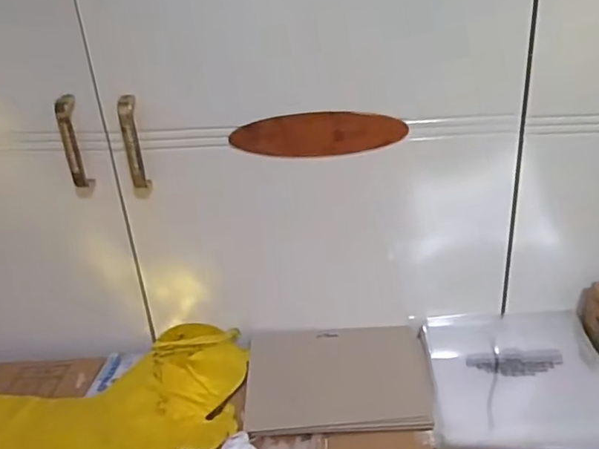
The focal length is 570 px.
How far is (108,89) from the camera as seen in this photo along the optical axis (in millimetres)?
632

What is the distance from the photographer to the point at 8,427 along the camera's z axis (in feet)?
2.099

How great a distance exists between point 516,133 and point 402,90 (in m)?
0.156

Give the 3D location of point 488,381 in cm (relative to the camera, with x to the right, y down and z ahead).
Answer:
(26.9, 22.4, 78.3)

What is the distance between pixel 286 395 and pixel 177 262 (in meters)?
0.207

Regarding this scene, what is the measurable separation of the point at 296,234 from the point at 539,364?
332 mm

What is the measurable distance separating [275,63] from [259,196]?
0.166 metres

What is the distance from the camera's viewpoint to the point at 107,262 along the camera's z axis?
731mm

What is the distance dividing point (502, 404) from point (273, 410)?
345 mm

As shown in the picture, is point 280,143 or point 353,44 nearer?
point 280,143

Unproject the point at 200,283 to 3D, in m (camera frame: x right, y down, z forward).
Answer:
(-0.121, 0.072, 0.718)

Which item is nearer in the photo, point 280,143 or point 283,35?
point 280,143

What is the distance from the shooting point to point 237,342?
74.5 centimetres

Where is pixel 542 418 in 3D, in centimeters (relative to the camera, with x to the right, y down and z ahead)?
(33.4, 26.6, 74.5)

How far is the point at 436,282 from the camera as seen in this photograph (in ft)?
2.406

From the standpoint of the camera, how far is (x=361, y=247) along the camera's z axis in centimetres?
72.2

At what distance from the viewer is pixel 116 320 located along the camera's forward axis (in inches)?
30.20

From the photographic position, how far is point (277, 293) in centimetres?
72.4

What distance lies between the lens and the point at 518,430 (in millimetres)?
754

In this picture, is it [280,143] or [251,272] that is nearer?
[280,143]

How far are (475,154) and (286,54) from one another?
0.863ft
